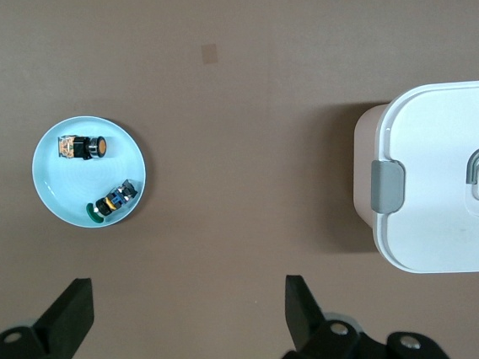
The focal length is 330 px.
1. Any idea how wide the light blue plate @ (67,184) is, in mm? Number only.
186
